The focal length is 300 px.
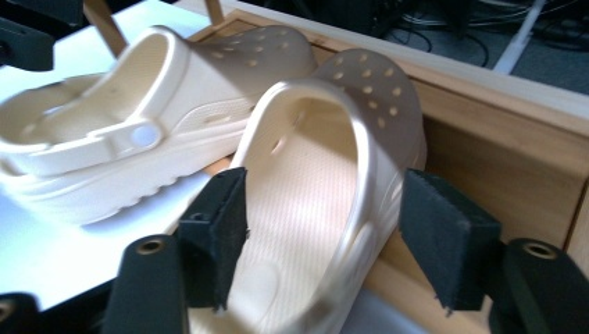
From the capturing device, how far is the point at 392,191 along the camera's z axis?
154 millimetres

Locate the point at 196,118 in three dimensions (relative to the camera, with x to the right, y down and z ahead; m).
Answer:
(-0.072, -0.035, 0.222)

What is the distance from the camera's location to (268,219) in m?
0.209

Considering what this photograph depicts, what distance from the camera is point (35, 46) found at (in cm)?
17.2

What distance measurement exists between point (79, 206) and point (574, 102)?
44.2cm

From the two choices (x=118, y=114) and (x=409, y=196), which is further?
(x=118, y=114)

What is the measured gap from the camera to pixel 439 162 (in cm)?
24.2

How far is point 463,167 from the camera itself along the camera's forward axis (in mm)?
237

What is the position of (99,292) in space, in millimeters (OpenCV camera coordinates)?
(-41, 27, 63)

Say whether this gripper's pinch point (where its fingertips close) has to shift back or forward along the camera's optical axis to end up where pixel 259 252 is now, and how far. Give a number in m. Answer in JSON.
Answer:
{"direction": "forward", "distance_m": 0.086}

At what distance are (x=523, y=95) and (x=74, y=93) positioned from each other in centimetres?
41.4

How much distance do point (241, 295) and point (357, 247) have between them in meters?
0.094

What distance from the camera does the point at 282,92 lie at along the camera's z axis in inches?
7.24

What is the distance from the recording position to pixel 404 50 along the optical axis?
38.3 centimetres

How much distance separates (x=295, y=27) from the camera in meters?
0.403

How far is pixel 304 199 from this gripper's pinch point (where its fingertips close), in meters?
0.102

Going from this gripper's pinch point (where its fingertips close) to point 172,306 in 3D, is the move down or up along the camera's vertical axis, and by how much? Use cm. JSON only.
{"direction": "down", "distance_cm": 1.7}

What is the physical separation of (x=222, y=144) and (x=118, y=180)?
0.263ft

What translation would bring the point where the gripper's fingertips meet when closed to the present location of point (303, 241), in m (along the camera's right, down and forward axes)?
(-0.003, 0.043, 0.088)

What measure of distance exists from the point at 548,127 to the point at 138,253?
31.4 centimetres

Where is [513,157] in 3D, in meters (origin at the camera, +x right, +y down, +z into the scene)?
(0.174, -0.007, 0.237)

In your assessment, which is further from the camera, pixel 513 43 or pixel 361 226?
pixel 513 43

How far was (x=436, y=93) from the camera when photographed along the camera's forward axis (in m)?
0.292

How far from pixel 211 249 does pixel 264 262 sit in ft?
0.432

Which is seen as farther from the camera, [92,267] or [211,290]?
[92,267]

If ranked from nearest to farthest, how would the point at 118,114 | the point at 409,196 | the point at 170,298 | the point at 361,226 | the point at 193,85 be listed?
the point at 170,298
the point at 409,196
the point at 361,226
the point at 193,85
the point at 118,114

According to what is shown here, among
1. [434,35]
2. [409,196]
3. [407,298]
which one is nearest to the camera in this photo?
[409,196]
